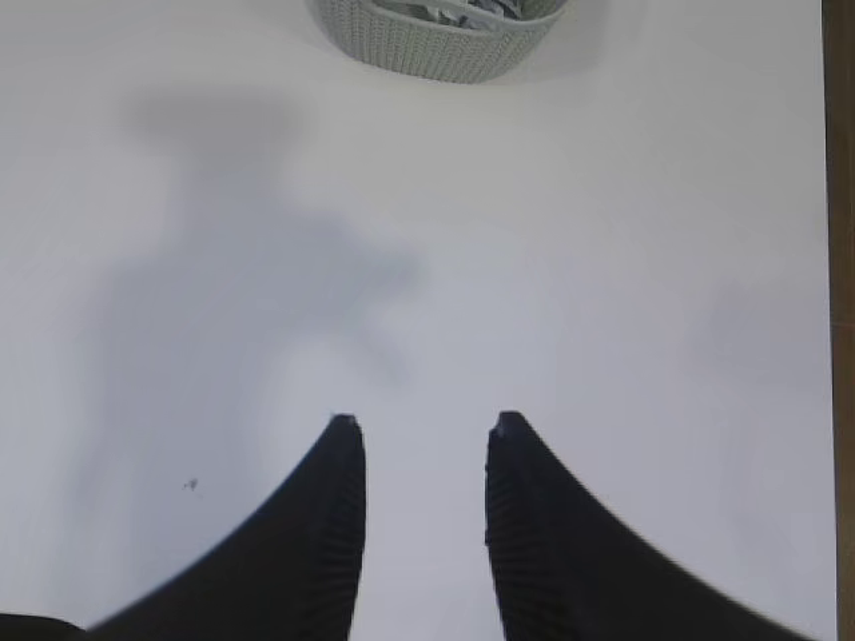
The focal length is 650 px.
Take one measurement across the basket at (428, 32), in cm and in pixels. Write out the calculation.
Real span: about 13.0 cm
Edge pixels: (331, 42), (539, 42)
Apparent span = 539 - 331 = 208 px
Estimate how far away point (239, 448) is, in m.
0.37
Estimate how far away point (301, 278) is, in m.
0.39
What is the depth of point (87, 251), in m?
0.37
